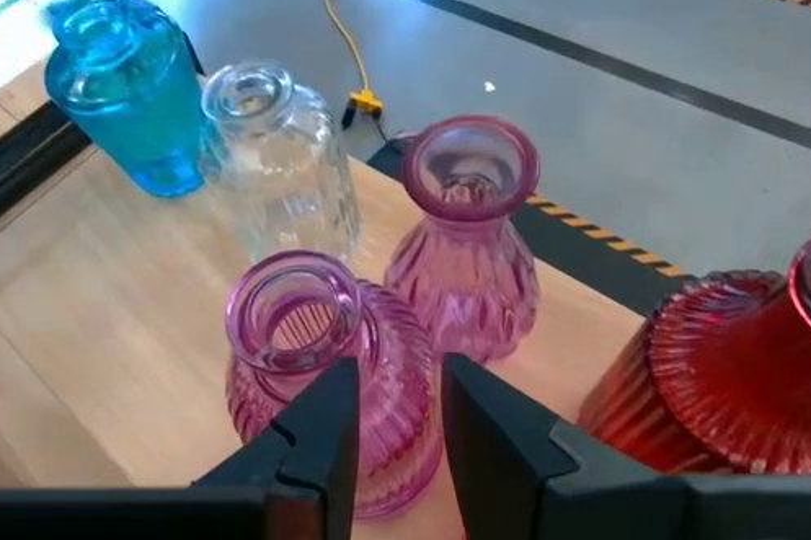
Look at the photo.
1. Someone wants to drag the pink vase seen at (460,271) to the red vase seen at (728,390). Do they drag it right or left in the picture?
right
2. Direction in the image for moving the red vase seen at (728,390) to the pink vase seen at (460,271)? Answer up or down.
up
